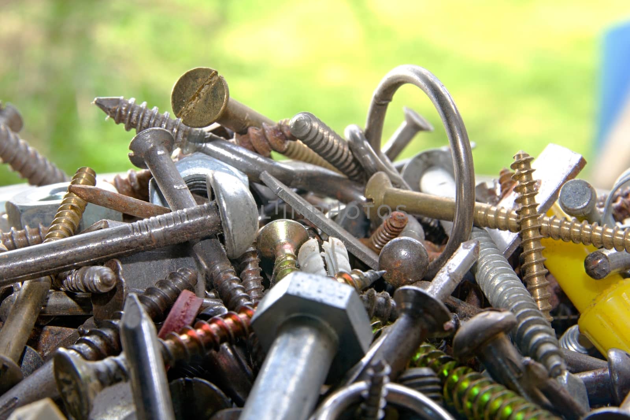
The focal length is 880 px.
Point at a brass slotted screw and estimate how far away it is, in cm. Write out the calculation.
Location: (530, 232)
Opposite edges: (520, 150), (549, 321)
Span in the image = sqrt((549 - 520)**2 + (321 - 150)**2) = 173 px
True span ~ 2.5 cm
Distance from the camera = focal length * true span / span in the image = 880 * 2.5 / 173 = 12.7 cm
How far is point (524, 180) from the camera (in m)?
0.13
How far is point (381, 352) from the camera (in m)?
0.10
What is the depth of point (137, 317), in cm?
9.9
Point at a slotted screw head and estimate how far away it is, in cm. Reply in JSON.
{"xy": [200, 97], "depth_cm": 14.1}
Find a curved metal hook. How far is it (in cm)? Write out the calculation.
Location: (454, 141)
Opposite edges: (399, 66), (467, 238)
Span in the image = sqrt((467 - 399)**2 + (238 - 66)**2) = 185 px
True span ~ 2.6 cm
Distance from the camera = focal length * true span / span in the image = 880 * 2.6 / 185 = 12.4 cm
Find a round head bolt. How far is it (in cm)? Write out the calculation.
Location: (234, 211)
Opposite edges: (223, 172), (244, 251)
Span in the image = sqrt((244 - 223)**2 + (251 - 172)**2) = 82 px
True span ~ 1.1 cm
Distance from the camera = focal length * true span / span in the image = 880 * 1.1 / 82 = 11.8 cm
